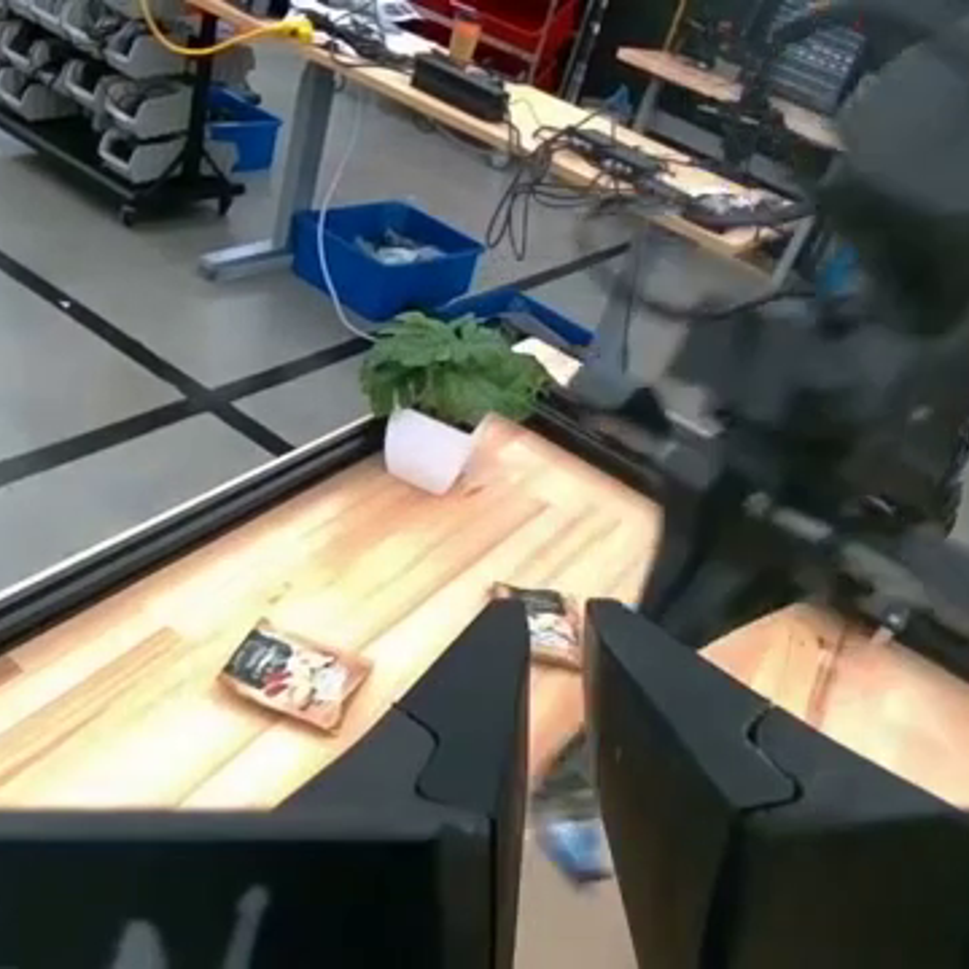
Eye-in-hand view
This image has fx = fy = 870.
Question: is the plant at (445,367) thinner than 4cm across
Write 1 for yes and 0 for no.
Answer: 0

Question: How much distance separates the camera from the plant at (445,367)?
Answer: 63.3cm.

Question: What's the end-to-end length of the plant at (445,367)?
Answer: 13.4cm.

